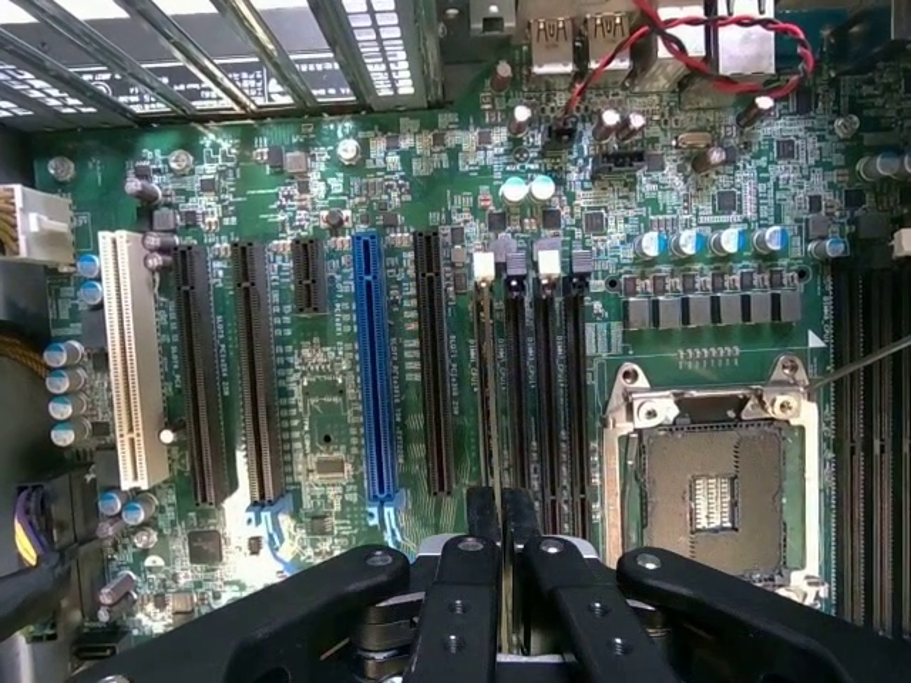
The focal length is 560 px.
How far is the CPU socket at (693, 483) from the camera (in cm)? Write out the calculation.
Actual span: about 7.7 cm
Endpoints: (604, 487), (819, 478)
Apparent span = sqrt((819 - 604)^2 + (487 - 478)^2) = 215 px
Distance = focal length * actual span / apparent span = 560 * 7.7 / 215 = 20.1 cm
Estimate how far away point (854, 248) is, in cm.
19.3
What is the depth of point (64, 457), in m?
0.20
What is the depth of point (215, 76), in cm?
16.3
